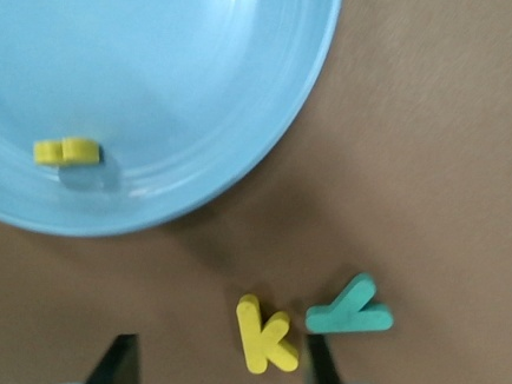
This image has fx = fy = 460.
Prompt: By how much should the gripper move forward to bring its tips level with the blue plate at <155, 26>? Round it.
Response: ~1 in

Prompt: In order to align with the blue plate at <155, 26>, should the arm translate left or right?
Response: Left

